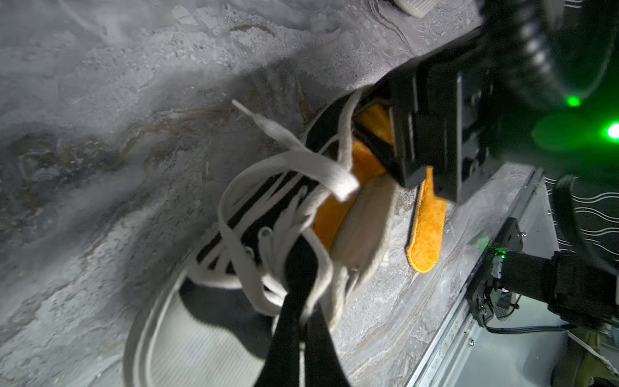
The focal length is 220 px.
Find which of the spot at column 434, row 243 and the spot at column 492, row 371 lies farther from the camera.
the spot at column 492, row 371
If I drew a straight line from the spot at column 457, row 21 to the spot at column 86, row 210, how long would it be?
roughly 47.4 cm
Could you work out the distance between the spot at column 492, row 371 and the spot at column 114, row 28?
roughly 64.1 cm
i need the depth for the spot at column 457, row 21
roughly 32.5 cm
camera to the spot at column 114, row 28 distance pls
roughly 13.3 cm
